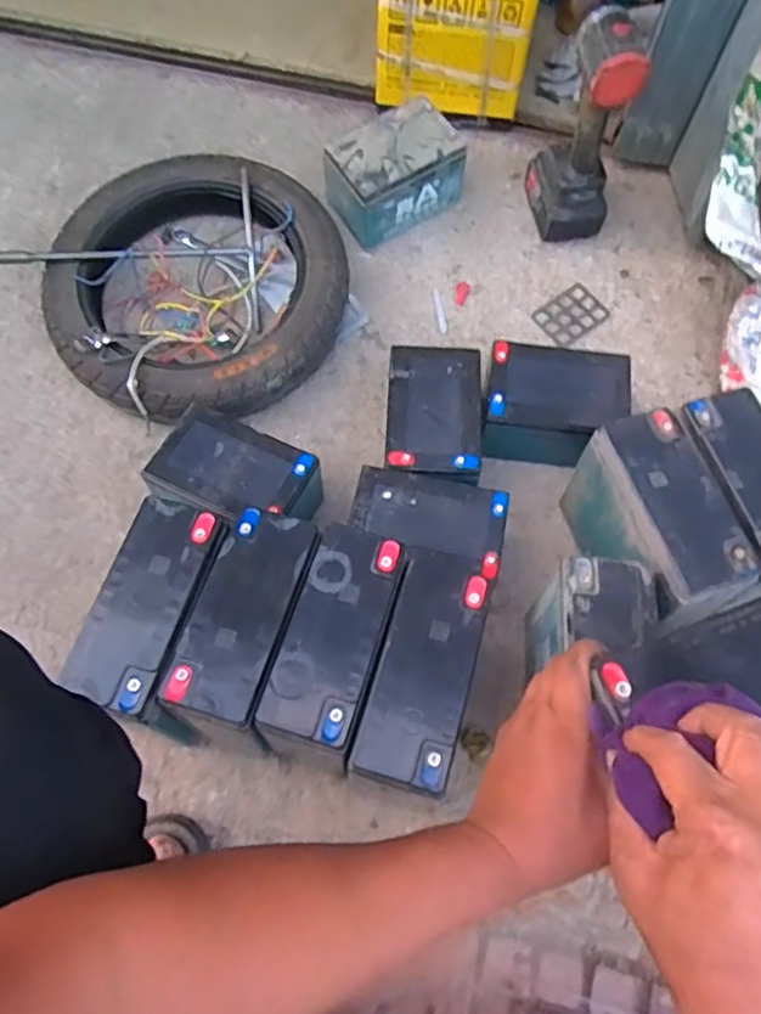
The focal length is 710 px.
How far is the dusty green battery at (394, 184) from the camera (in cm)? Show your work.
Edges: (331, 207), (461, 135)
Real size ~ 18.9 cm
Apparent size = sqrt((461 - 331)**2 + (207 - 135)**2) = 149 px
Depth = focal length * real size / apparent size = 710 * 18.9 / 149 = 90.1 cm
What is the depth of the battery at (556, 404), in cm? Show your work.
Edges: (483, 405), (631, 405)
Real size ~ 16.4 cm
Apparent size = 631 - 483 = 148 px
Depth = focal length * real size / apparent size = 710 * 16.4 / 148 = 78.7 cm
